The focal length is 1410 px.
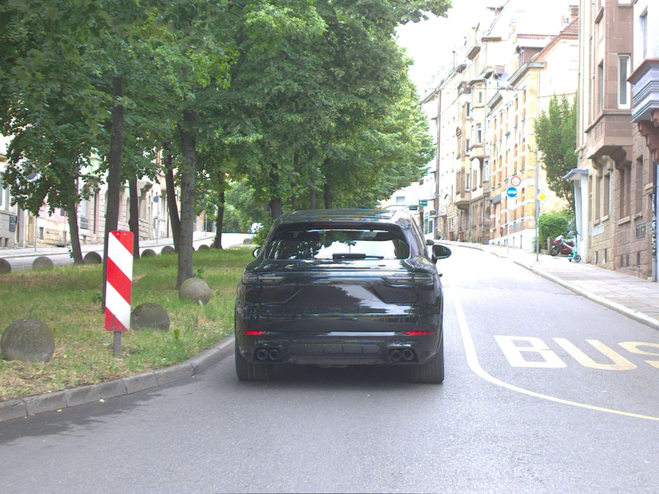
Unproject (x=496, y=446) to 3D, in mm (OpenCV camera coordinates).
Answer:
(1187, 1401, 10014)

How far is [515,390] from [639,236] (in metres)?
31.7

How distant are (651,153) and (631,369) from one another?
26.9 meters

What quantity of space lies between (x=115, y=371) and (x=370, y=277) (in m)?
2.59

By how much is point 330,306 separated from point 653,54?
84.3ft

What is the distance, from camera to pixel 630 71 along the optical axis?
42789 millimetres

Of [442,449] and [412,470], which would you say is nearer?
[412,470]

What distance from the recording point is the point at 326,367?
12.3 meters

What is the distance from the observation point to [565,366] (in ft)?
50.6

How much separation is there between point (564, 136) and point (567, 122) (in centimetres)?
141

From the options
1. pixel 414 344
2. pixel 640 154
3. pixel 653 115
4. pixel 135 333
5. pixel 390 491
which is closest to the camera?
pixel 390 491

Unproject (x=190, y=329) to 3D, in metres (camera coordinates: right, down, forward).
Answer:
(-1.67, 0.98, 16.97)

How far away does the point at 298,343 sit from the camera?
12205 mm

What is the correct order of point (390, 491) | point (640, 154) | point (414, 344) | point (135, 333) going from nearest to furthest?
point (390, 491) < point (414, 344) < point (135, 333) < point (640, 154)

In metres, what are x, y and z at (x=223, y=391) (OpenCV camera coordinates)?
(-0.98, 1.33, 13.10)

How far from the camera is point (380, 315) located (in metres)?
12.2

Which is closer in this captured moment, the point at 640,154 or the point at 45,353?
the point at 45,353

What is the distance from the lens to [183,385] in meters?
13.6

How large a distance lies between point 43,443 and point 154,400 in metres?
2.61

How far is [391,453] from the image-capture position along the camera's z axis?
31.0 feet

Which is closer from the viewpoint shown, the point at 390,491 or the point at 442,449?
the point at 390,491

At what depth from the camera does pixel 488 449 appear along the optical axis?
9778mm

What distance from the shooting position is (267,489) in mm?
8151
